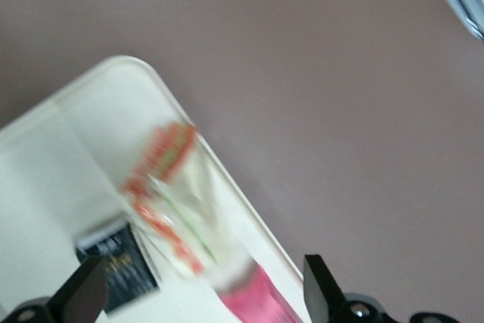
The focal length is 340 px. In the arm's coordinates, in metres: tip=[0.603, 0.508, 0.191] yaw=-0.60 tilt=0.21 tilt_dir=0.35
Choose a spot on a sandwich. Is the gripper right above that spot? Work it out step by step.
Sandwich: at (175, 194)
Spot straight below the gripper: (197, 203)
Error right in the image ~ -0.022 m
Error up in the image ~ 0.011 m
Image right, in the arm's axes = (cos(yaw), sin(yaw)) = (cos(-0.60), sin(-0.60)) = (0.825, -0.565)
Image up, in the arm's axes = (-sin(yaw), cos(yaw)) = (0.565, 0.825)
Move = error right * image right + error up * image up = -0.022 * (0.825, -0.565) + 0.011 * (0.565, 0.825) = (-0.012, 0.022) m
New position = tip + move = (0.603, 0.508) + (-0.012, 0.022) = (0.591, 0.530) m
Distance to move = sqrt((-0.012)**2 + 0.022**2) = 0.025 m
Lined up (within 0.02 m)? 0.025 >= 0.02, so no
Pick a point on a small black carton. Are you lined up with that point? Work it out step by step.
Small black carton: at (117, 270)
Spot straight below the gripper: (197, 203)
Error right in the image ~ -0.075 m
Error up in the image ~ -0.056 m
Image right, in the arm's axes = (cos(yaw), sin(yaw)) = (cos(-0.60), sin(-0.60)) = (0.825, -0.565)
Image up, in the arm's axes = (-sin(yaw), cos(yaw)) = (0.565, 0.825)
Move = error right * image right + error up * image up = -0.075 * (0.825, -0.565) + (-0.056) * (0.565, 0.825) = (-0.094, -0.004) m
New position = tip + move = (0.603, 0.508) + (-0.094, -0.004) = (0.509, 0.504) m
Distance to move = sqrt((-0.094)**2 + (-0.004)**2) = 0.094 m
Lined up (within 0.02 m)? 0.094 >= 0.02, so no
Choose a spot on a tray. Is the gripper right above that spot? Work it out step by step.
Tray: at (23, 186)
Spot straight below the gripper: (197, 203)
Error right in the image ~ -0.168 m
Error up in the image ~ 0.022 m
Image right, in the arm's axes = (cos(yaw), sin(yaw)) = (cos(-0.60), sin(-0.60)) = (0.825, -0.565)
Image up, in the arm's axes = (-sin(yaw), cos(yaw)) = (0.565, 0.825)
Move = error right * image right + error up * image up = -0.168 * (0.825, -0.565) + 0.022 * (0.565, 0.825) = (-0.126, 0.113) m
New position = tip + move = (0.603, 0.508) + (-0.126, 0.113) = (0.477, 0.621) m
Distance to move = sqrt((-0.126)**2 + 0.113**2) = 0.169 m
Lined up (within 0.02 m)? 0.169 >= 0.02, so no
